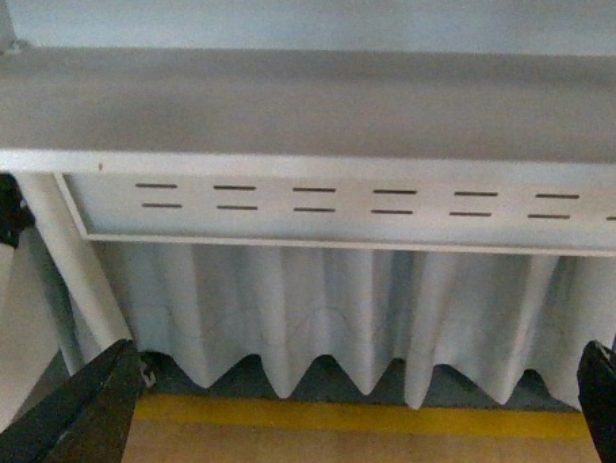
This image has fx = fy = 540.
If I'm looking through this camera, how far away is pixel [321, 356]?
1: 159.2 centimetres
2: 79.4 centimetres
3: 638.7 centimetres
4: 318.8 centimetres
2

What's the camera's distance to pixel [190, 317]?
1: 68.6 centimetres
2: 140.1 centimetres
1

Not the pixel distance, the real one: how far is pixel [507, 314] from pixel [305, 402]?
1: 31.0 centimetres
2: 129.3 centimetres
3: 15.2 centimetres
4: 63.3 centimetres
1

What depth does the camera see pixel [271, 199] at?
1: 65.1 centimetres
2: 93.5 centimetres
1

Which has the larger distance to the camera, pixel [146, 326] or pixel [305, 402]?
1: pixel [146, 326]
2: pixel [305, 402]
2

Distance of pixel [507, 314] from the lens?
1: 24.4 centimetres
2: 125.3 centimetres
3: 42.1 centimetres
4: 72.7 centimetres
4

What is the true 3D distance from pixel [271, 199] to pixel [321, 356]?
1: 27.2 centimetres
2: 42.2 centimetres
1

